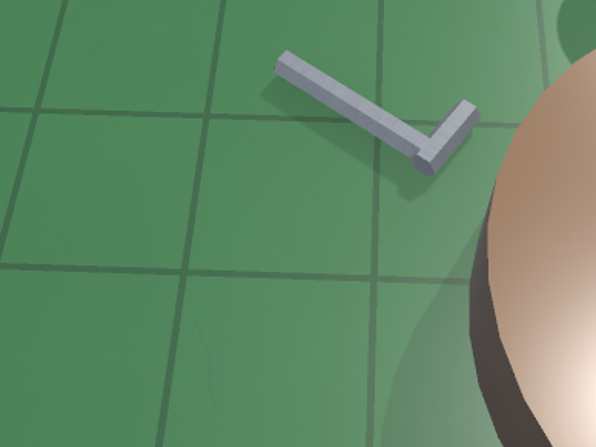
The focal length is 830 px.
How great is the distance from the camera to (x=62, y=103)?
0.585 ft

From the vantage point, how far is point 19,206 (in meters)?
0.167

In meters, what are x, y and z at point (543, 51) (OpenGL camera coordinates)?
(0.054, 0.038, -0.178)

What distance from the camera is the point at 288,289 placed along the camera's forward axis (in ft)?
0.511

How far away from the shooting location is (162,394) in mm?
148

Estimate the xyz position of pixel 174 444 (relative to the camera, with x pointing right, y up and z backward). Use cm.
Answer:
(-2.1, -3.8, -14.3)

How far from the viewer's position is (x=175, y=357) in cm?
15.1

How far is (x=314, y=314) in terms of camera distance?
0.153m

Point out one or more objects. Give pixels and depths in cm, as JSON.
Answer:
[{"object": "hex key", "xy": [380, 120], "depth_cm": 16.6}]

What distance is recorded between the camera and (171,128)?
174 millimetres

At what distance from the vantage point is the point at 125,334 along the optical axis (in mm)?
153
